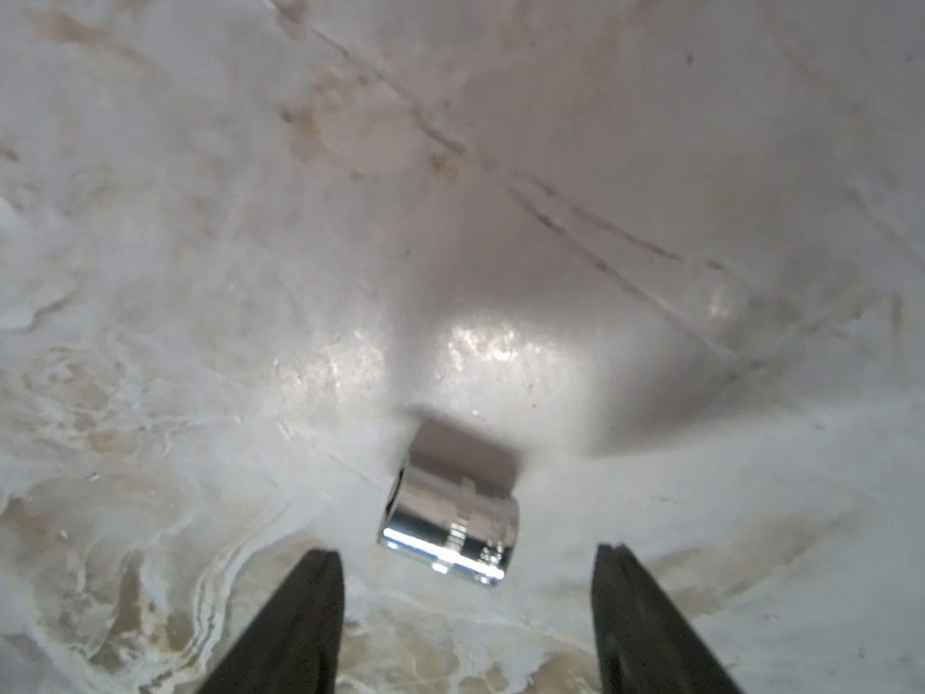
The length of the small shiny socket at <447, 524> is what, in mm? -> Measured end to end, the small shiny socket at <447, 524> is approximately 26 millimeters.
